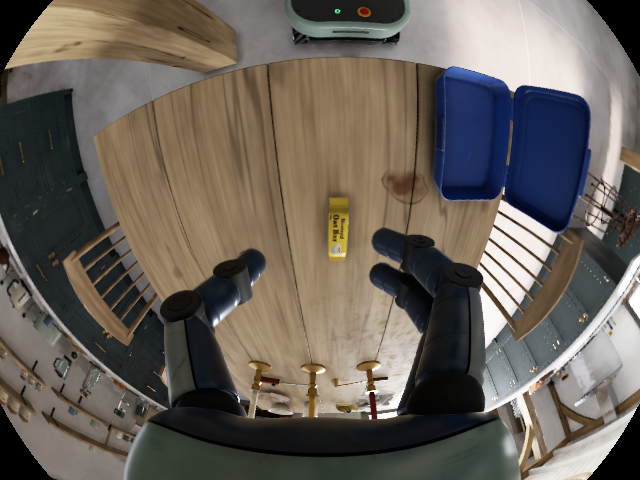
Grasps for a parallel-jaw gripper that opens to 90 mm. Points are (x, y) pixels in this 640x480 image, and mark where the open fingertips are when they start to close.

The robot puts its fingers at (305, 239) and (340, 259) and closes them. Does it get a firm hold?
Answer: No

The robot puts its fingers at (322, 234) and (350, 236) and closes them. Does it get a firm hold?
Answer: Yes

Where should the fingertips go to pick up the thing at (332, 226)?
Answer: [[322, 230], [352, 230]]

